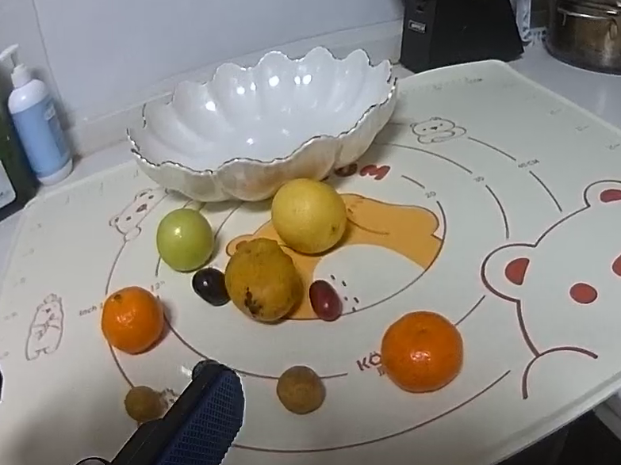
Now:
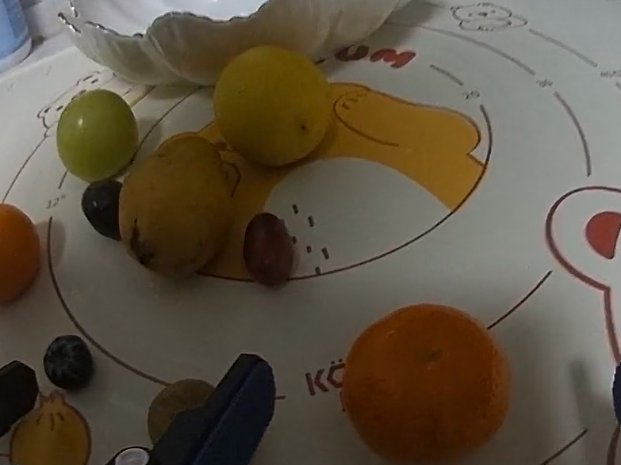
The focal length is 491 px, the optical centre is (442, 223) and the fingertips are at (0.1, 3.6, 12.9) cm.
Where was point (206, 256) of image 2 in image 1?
[289, 307]
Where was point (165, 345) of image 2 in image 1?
[271, 358]
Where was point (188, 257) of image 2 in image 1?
[281, 307]
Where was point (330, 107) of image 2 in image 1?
[344, 213]
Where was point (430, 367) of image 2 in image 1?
[422, 337]
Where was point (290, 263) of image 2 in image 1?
[339, 306]
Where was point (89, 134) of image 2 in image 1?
[185, 240]
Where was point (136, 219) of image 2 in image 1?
[248, 289]
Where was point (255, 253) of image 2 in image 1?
[318, 302]
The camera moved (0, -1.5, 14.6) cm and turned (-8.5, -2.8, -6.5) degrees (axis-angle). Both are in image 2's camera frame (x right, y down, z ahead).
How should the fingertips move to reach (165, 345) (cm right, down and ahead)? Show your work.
Match in image 1: (271, 358)
Lens distortion: too large to triangulate
Estimated depth ≈ 15.4 cm
Right of the camera ≈ -10.1 cm
Down from the camera ≈ 4.4 cm
From the fingertips = (right, down, depth) - fingertips = (-10.1, 4.4, 15.4) - (0.1, 3.6, 12.9) = (-10.2, 0.8, 2.5) cm
Between the fingers? no
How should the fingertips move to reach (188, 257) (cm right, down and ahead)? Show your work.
Match in image 1: (281, 307)
Lens distortion: too large to triangulate
Estimated depth ≈ 15.7 cm
Right of the camera ≈ -9.0 cm
Down from the camera ≈ 1.2 cm
From the fingertips = (right, down, depth) - fingertips = (-9.0, 1.2, 15.7) - (0.1, 3.6, 12.9) = (-9.1, -2.4, 2.8) cm
Between the fingers? no
